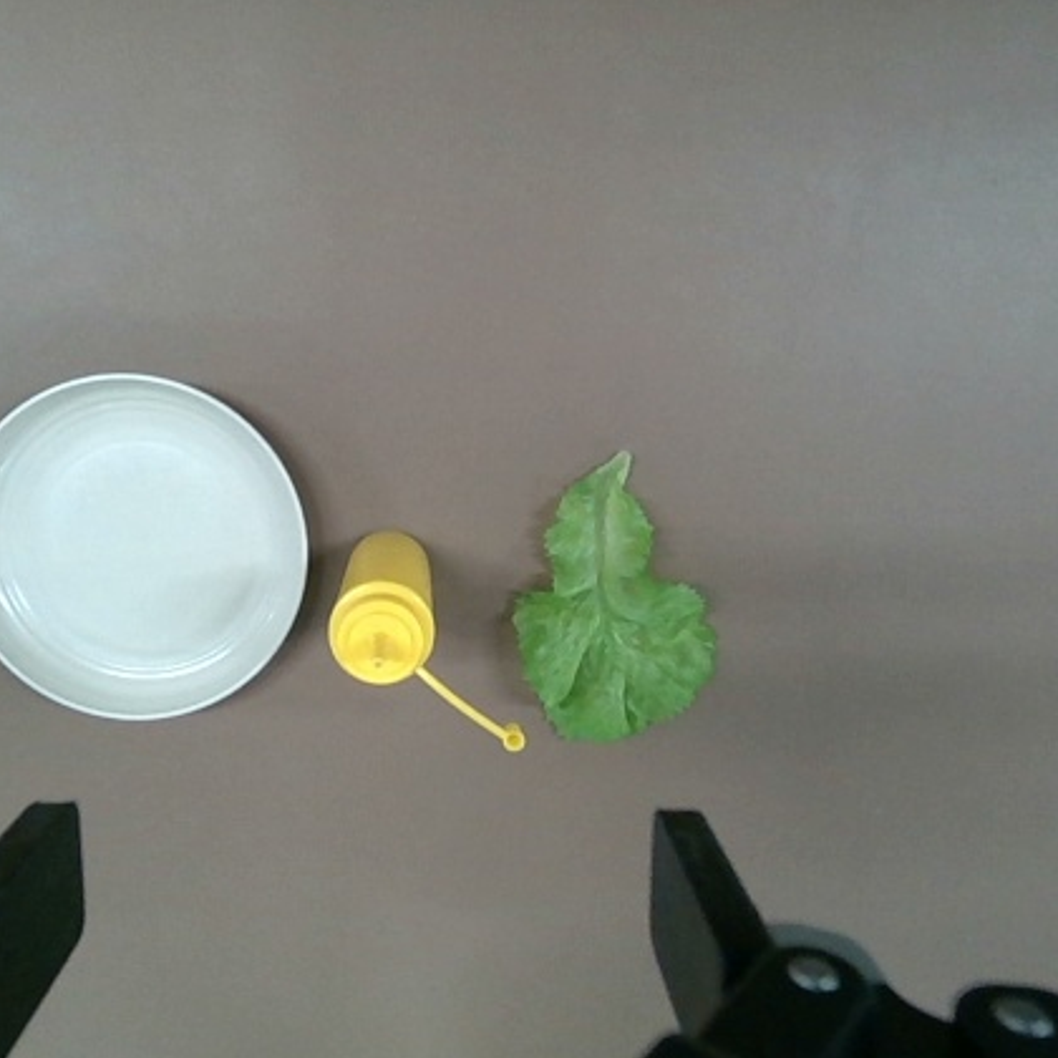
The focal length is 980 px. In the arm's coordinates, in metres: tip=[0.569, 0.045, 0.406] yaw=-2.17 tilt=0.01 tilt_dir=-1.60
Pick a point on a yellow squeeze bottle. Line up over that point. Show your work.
Yellow squeeze bottle: at (381, 608)
Going straight down, the gripper lands at: (405, 504)
Error right in the picture ≈ -0.009 m
Error up in the picture ≈ -0.027 m
Picture right, in the arm's axes = (cos(yaw), sin(yaw)) = (cos(-2.17), sin(-2.17)) = (-0.564, -0.826)
Picture up, in the arm's axes = (-sin(yaw), cos(yaw)) = (0.826, -0.564)
Move = error right · picture right + error up · picture up = -0.009 · (-0.564, -0.826) + (-0.027) · (0.826, -0.564) = (-0.017, 0.023) m
Target = tip + move = (0.569, 0.045) + (-0.017, 0.023) = (0.552, 0.068) m
Distance to move = √((-0.017)² + 0.023²) = 0.029 m
Lined up to begin with (within 0.02 m)? 0.029 ≥ 0.02, so no
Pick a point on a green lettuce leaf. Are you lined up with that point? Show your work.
Green lettuce leaf: at (613, 625)
Going straight down, the gripper lands at: (405, 504)
Error right in the picture ≈ 0.121 m
Error up in the picture ≈ -0.074 m
Picture right, in the arm's axes = (cos(yaw), sin(yaw)) = (cos(-2.17), sin(-2.17)) = (-0.564, -0.826)
Picture up, in the arm's axes = (-sin(yaw), cos(yaw)) = (0.826, -0.564)
Move = error right · picture right + error up · picture up = 0.121 · (-0.564, -0.826) + (-0.074) · (0.826, -0.564) = (-0.129, -0.058) m
Target = tip + move = (0.569, 0.045) + (-0.129, -0.058) = (0.440, -0.013) m
Distance to move = √((-0.129)² + (-0.058)²) = 0.141 m
Lined up (within 0.02 m)? 0.141 ≥ 0.02, so no
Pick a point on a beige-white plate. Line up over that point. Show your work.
Beige-white plate: at (132, 547)
Going straight down, the gripper lands at: (405, 504)
Error right in the picture ≈ -0.158 m
Error up in the picture ≈ -0.022 m
Picture right, in the arm's axes = (cos(yaw), sin(yaw)) = (cos(-2.17), sin(-2.17)) = (-0.564, -0.826)
Picture up, in the arm's axes = (-sin(yaw), cos(yaw)) = (0.826, -0.564)
Move = error right · picture right + error up · picture up = -0.158 · (-0.564, -0.826) + (-0.022) · (0.826, -0.564) = (0.071, 0.143) m
Target = tip + move = (0.569, 0.045) + (0.071, 0.143) = (0.640, 0.188) m
Distance to move = √(0.071² + 0.143²) = 0.160 m
Lined up to begin with (within 0.02 m)? 0.160 ≥ 0.02, so no
